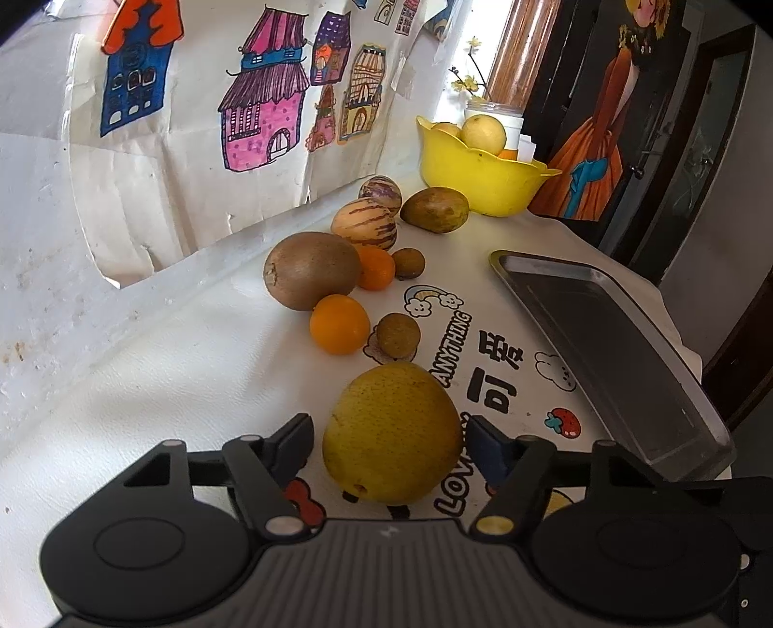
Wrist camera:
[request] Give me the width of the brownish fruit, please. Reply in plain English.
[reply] The brownish fruit: about 69 mm.
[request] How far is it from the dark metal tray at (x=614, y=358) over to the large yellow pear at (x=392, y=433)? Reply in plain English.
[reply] Just about 277 mm.
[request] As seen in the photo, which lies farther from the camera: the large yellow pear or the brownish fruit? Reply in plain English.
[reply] The brownish fruit, by depth.
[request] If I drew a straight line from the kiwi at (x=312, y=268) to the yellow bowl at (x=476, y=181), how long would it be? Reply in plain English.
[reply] My estimate is 315 mm.
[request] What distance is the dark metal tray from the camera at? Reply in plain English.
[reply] Roughly 293 mm.
